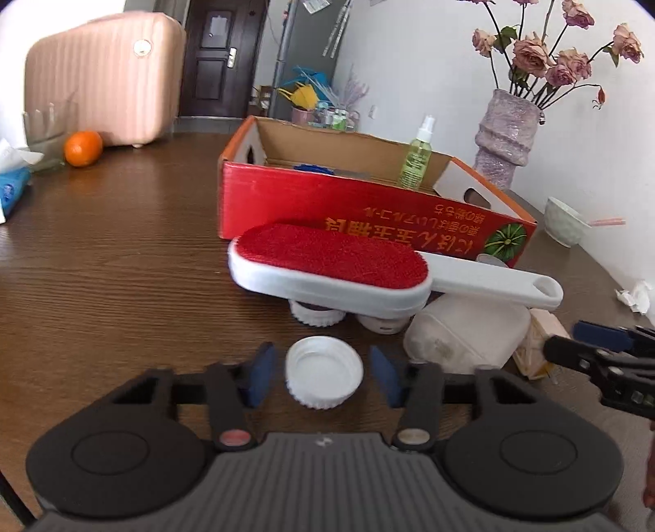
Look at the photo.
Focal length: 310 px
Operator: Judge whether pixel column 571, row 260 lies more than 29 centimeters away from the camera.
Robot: Yep.
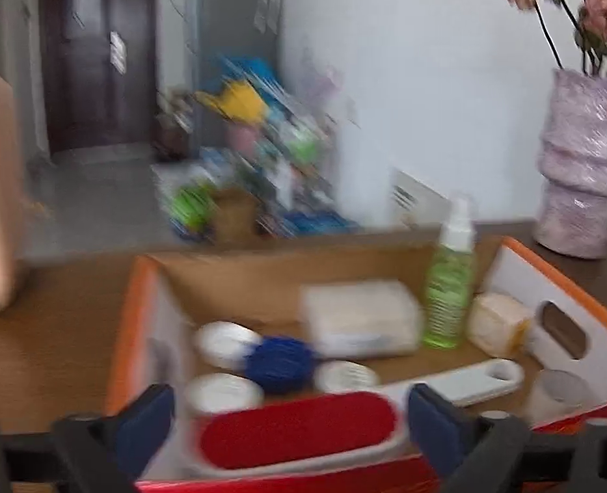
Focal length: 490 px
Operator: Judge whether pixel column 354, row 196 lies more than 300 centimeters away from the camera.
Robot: Nope.
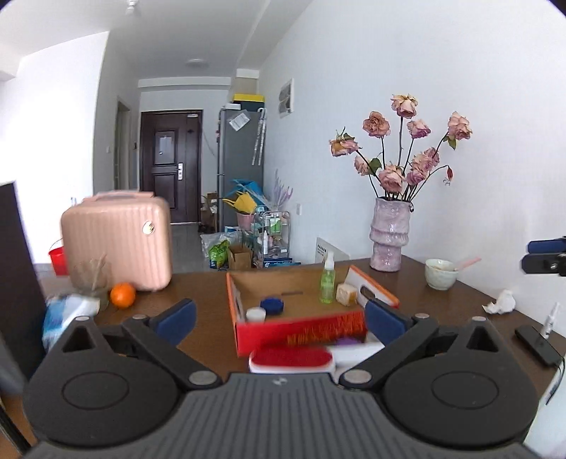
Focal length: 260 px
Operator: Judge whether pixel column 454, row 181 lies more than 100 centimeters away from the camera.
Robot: Nope.
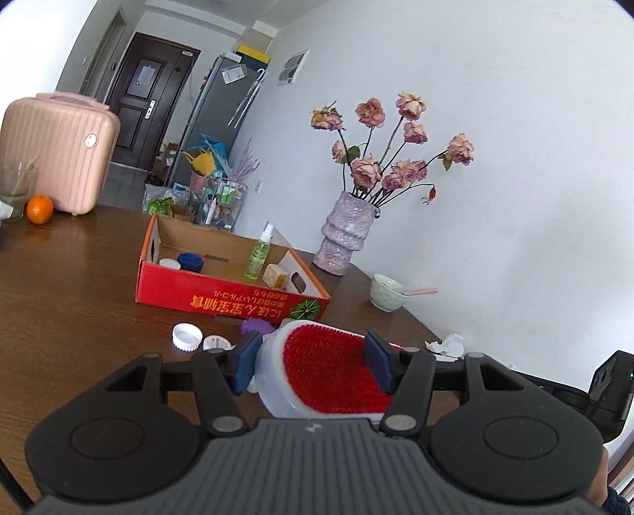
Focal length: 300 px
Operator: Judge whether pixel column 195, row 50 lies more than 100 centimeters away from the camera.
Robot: Yep.
